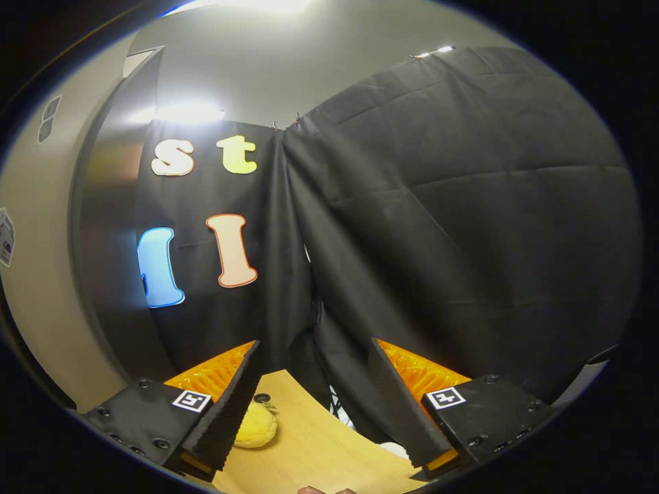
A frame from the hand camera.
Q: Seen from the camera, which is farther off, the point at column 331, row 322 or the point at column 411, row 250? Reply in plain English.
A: The point at column 331, row 322, by depth.
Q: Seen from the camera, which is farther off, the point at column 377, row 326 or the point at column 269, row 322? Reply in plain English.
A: The point at column 269, row 322, by depth.
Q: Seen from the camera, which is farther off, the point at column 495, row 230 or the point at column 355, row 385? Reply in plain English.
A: The point at column 355, row 385, by depth.
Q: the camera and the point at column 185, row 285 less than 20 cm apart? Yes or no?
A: no
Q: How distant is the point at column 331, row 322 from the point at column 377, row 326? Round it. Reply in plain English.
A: That's roughly 24 cm.
